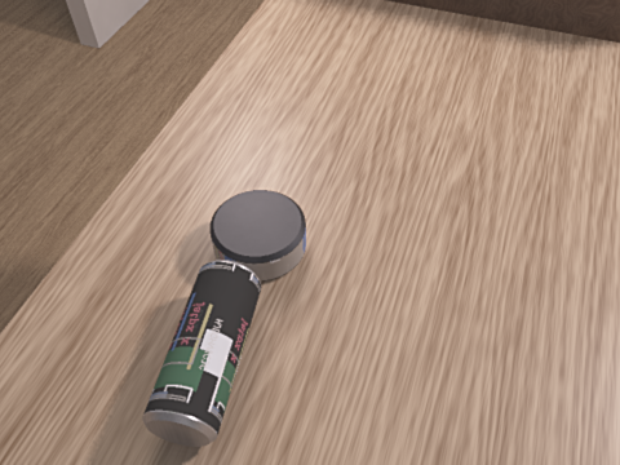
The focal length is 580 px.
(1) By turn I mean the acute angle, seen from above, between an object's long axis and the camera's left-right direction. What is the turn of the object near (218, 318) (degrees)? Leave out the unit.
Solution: 79
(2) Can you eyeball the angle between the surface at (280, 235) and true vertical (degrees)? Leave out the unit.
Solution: 90
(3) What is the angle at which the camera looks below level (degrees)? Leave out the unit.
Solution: 51
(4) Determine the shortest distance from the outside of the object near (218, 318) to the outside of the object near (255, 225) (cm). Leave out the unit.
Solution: 1.3
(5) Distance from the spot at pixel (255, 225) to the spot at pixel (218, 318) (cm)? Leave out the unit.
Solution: 10.7
